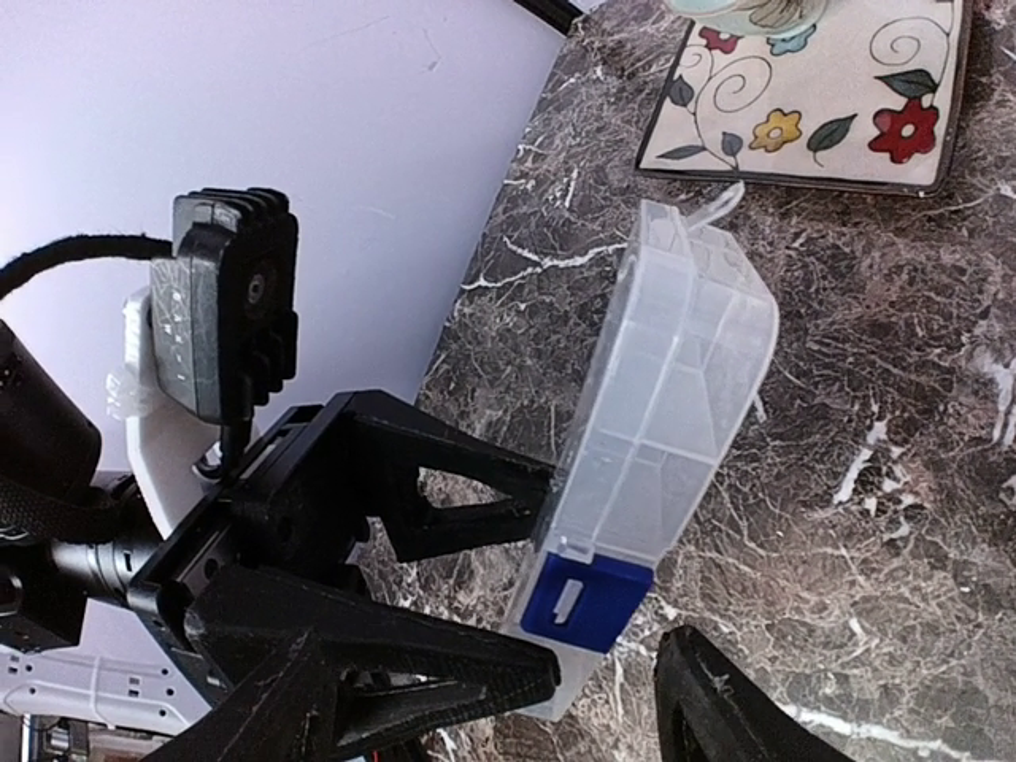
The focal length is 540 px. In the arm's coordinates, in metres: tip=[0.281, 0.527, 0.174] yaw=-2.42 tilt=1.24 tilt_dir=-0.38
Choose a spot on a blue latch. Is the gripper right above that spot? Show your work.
Blue latch: pixel (583, 604)
Where the gripper would land: (571, 659)
Error right in the picture ≈ 0.014 m
Error up in the picture ≈ 0.009 m
Picture right, in the arm's axes = (cos(yaw), sin(yaw)) = (cos(-2.42), sin(-2.42)) = (-0.751, -0.661)
Picture up, in the arm's axes = (-sin(yaw), cos(yaw)) = (0.661, -0.751)
Move = error right × picture right + error up × picture up = 0.014 × (-0.751, -0.661) + 0.009 × (0.661, -0.751) = (-0.005, -0.016) m
New position = tip + move = (0.281, 0.527) + (-0.005, -0.016) = (0.276, 0.511) m
Length of the move = √((-0.005)² + (-0.016)²) = 0.017 m
Lined up (within 0.02 m)? 0.017 < 0.02, so yes
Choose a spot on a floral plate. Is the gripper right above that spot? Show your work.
Floral plate: pixel (848, 103)
Where the gripper would land: (571, 659)
Error right in the picture ≈ 0.109 m
Error up in the picture ≈ 0.227 m
Picture right, in the arm's axes = (cos(yaw), sin(yaw)) = (cos(-2.42), sin(-2.42)) = (-0.751, -0.661)
Picture up, in the arm's axes = (-sin(yaw), cos(yaw)) = (0.661, -0.751)
Move = error right × picture right + error up × picture up = 0.109 × (-0.751, -0.661) + 0.227 × (0.661, -0.751) = (0.068, -0.243) m
New position = tip + move = (0.281, 0.527) + (0.068, -0.243) = (0.349, 0.284) m
Length of the move = √(0.068² + (-0.243)²) = 0.252 m
Lined up (within 0.02 m)? 0.252 ≥ 0.02, so no
